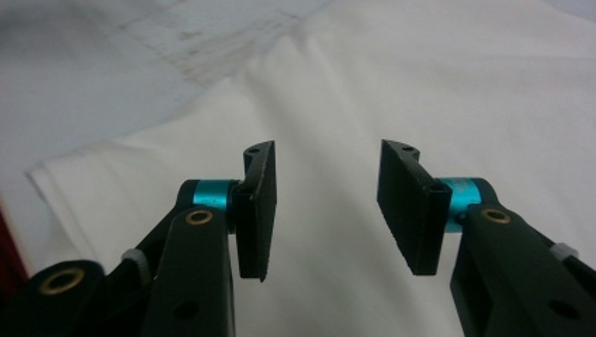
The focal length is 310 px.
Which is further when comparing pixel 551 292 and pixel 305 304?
pixel 305 304

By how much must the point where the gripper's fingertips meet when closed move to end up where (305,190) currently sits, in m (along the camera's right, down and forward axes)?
(-0.004, 0.006, 0.057)

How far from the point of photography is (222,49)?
259mm

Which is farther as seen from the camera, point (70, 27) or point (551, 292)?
point (70, 27)

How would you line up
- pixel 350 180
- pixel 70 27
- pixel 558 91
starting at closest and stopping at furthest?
pixel 350 180 < pixel 558 91 < pixel 70 27

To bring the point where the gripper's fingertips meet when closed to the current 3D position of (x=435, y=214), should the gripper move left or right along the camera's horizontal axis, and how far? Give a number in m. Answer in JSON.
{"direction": "right", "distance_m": 0.025}

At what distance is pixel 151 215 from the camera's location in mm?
166

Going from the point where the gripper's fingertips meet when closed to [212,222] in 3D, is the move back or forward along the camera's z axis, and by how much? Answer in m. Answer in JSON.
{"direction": "back", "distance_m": 0.043}

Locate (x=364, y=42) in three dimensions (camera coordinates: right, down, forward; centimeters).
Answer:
(5.5, -10.2, 24.9)

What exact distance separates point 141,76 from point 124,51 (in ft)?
0.16

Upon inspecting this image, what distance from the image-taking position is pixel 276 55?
24.8 cm

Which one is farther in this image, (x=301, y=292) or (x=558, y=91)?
(x=558, y=91)

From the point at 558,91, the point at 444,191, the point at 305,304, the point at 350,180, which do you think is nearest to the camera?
the point at 444,191

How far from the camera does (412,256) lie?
0.270ft

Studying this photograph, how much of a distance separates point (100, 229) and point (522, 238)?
0.599 feet

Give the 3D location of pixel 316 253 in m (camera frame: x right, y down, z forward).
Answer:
(0.009, 0.041, 0.147)

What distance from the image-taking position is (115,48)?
27.1 centimetres

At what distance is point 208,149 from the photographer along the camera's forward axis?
19.2 cm

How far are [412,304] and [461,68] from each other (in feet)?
0.57

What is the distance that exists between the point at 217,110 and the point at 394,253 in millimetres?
148

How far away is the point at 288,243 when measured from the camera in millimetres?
151

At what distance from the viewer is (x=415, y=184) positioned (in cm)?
7.9

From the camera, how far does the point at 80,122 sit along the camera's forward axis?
0.21 m

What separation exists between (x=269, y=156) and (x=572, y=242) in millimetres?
147

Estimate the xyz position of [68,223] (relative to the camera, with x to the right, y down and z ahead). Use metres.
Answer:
(-0.126, 0.031, 0.166)

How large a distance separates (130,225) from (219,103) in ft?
0.33

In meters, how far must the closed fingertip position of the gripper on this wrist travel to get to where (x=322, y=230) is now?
0.05
